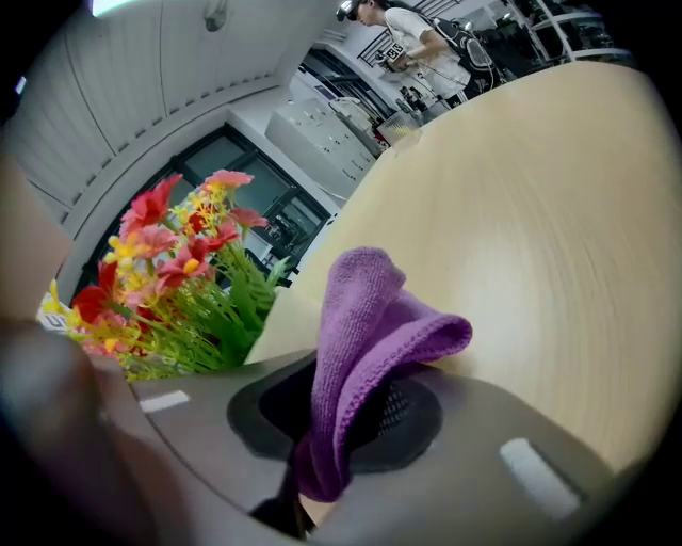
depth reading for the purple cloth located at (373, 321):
80 mm
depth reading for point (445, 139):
299 mm
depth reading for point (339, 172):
1822 mm
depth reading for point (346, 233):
401 mm
